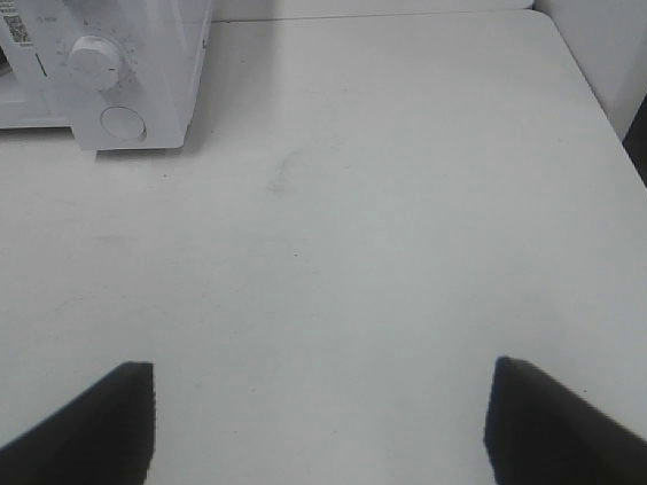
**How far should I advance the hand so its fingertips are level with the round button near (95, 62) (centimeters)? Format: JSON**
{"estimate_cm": 35.6}

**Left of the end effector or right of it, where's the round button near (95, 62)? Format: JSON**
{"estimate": "left"}

